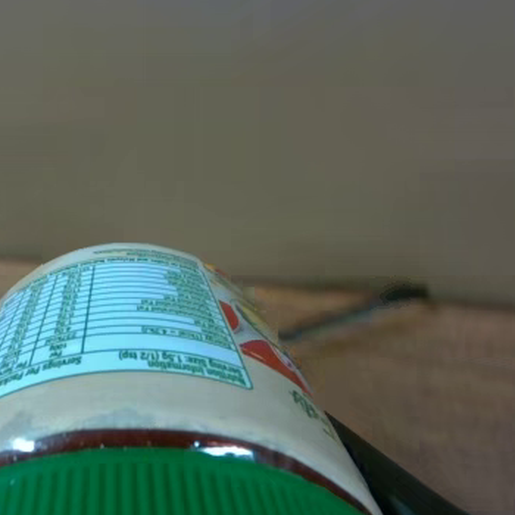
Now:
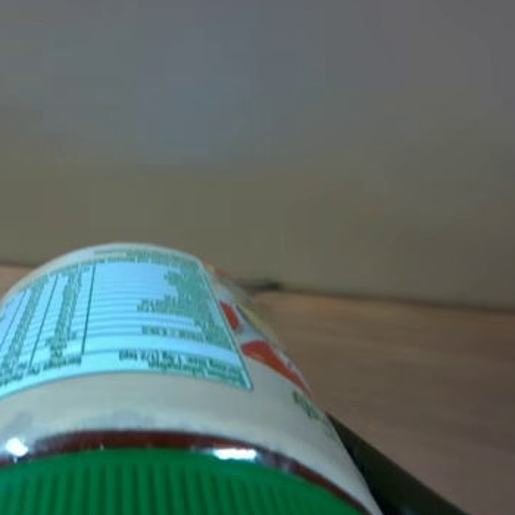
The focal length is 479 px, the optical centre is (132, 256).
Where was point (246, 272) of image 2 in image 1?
[362, 267]
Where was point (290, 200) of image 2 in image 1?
[512, 97]
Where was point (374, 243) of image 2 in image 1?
out of view
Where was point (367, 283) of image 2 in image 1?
out of view
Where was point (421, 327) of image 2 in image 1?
out of view
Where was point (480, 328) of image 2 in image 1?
out of view
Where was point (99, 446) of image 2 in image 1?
on the gripper
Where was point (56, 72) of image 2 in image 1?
out of view
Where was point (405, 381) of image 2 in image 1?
out of view
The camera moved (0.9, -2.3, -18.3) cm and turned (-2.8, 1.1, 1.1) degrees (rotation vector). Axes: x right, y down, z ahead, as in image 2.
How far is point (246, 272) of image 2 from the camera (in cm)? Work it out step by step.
Match in image 1: (362, 267)
Lens distortion: small
With the camera's turn undone = (362, 267) rotated by (2.8, -1.1, -1.1) degrees = (351, 239)
Disparity in x = 351 − 246 = 105 px
Pixels from centre = 351 − 132 = 219 px
Depth = (focal length × move right − pixels from centre × move ahead) / disparity = (479 × 0.9 − 219 × (-18.3)) / 105 = (431.1 − (-4007.7)) / 105 = 4438.8 / 105 = 42.3 cm
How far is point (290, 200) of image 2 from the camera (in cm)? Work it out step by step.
Match in image 1: (512, 97)
Lens distortion: too large to triangulate
Depth ≈ 33.8 cm
